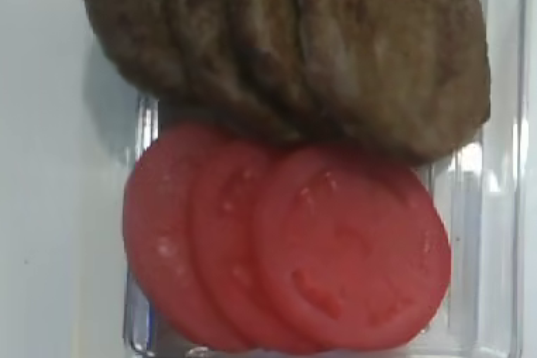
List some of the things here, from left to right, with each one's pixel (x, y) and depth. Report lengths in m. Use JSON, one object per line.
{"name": "red tomato slice", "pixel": [155, 237], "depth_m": 0.216}
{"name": "red tomato slice", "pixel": [224, 193], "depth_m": 0.231}
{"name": "red tomato slice", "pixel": [353, 250], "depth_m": 0.249}

